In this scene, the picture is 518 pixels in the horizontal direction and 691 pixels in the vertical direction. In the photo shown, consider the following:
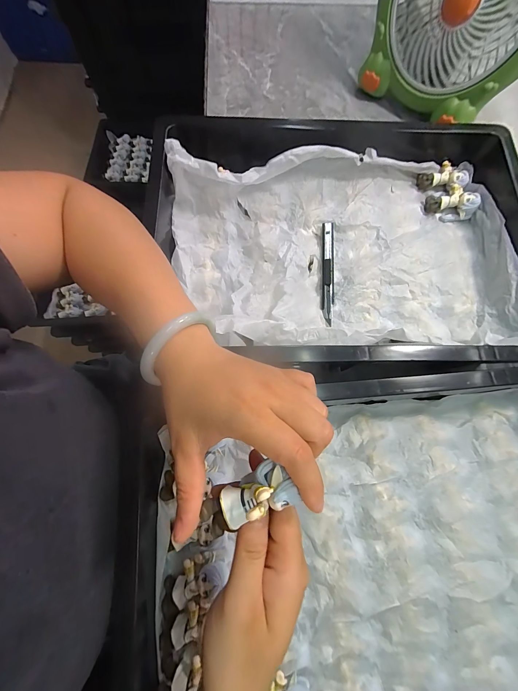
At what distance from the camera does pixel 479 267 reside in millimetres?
354

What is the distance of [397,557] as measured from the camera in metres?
0.268

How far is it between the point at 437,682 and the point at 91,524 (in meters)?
0.325

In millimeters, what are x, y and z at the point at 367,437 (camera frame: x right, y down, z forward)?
(119, 101, 300)

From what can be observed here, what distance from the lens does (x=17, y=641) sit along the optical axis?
148 mm

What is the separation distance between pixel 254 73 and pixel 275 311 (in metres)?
0.468

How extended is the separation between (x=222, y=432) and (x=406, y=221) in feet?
1.226

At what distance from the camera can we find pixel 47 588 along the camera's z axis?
6.36 inches

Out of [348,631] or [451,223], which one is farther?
[451,223]

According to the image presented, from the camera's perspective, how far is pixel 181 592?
24.3cm

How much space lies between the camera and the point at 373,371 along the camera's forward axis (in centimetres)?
25.8

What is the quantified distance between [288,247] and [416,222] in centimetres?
18.4

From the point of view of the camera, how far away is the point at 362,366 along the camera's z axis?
0.851 ft

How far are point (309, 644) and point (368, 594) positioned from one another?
2.73 inches

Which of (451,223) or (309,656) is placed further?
(451,223)

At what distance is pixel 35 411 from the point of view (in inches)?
6.52

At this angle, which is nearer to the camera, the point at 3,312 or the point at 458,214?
the point at 3,312

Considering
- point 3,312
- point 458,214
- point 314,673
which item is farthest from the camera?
point 458,214

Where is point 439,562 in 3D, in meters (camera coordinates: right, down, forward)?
(0.176, 0.212, 0.267)

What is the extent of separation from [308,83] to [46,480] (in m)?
0.653

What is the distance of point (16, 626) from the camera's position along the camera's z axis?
0.486ft

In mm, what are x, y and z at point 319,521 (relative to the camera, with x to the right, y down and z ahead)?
(61, 176, 274)

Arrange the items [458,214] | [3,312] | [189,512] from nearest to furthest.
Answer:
1. [189,512]
2. [3,312]
3. [458,214]
